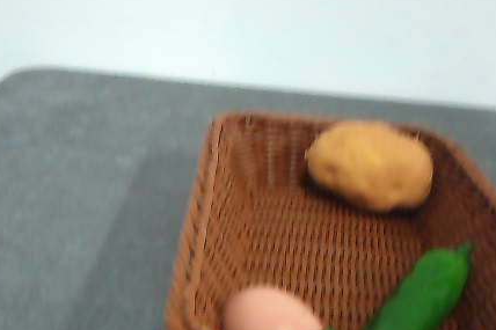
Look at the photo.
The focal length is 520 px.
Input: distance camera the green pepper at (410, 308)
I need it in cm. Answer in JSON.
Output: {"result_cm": 27.3}
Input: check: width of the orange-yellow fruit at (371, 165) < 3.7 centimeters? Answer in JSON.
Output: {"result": false}
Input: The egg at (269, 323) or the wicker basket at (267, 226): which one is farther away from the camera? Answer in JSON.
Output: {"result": "wicker basket"}
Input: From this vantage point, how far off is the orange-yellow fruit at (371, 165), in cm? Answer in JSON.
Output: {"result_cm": 37.7}
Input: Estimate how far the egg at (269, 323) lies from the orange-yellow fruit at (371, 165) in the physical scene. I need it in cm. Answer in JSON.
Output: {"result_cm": 18.2}
